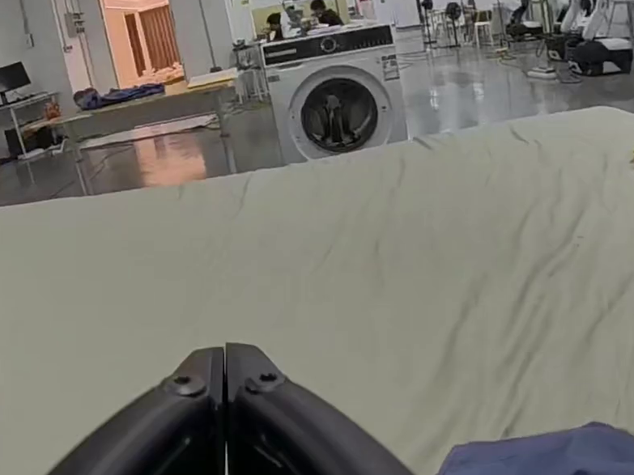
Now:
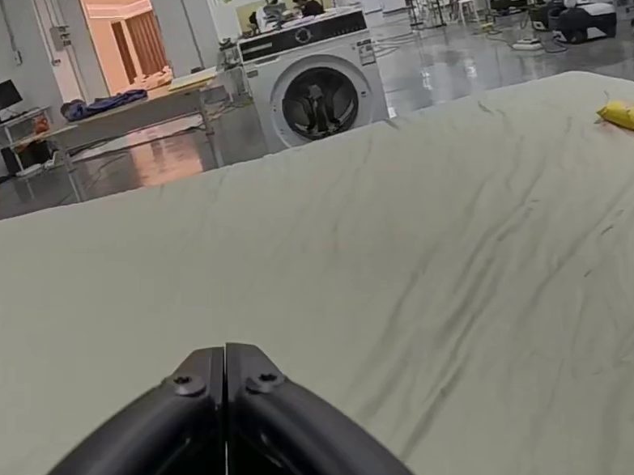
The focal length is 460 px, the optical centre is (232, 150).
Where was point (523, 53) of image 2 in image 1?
[536, 80]
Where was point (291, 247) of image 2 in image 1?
[331, 265]
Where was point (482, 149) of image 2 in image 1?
[521, 178]
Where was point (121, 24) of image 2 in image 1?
[134, 16]
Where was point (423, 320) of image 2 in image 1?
[479, 354]
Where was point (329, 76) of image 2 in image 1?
[350, 87]
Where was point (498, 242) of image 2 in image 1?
[547, 276]
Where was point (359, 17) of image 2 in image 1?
[385, 31]
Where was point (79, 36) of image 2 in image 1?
[93, 25]
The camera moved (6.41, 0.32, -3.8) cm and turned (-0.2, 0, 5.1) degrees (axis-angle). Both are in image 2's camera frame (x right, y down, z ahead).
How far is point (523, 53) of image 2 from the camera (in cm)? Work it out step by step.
In image 1: (536, 80)
Lens distortion: too large to triangulate
Depth by eye ≈ 418.8 cm
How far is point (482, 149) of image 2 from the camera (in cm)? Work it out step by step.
In image 1: (521, 178)
Lens distortion: too large to triangulate
Depth by eye ≈ 74.8 cm
